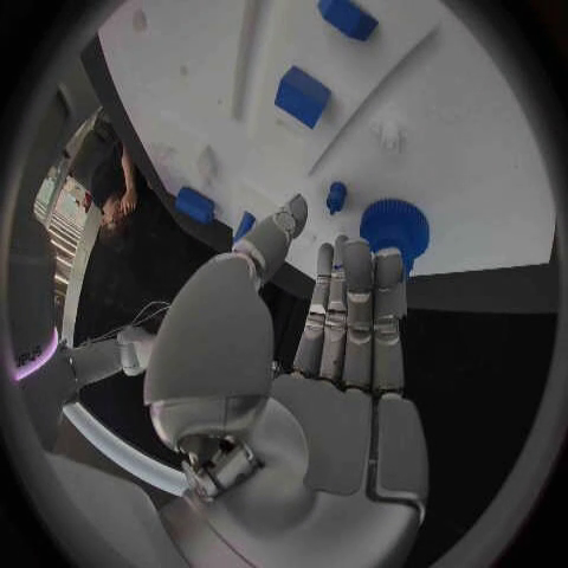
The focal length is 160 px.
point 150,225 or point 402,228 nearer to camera point 402,228
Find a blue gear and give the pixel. 391,228
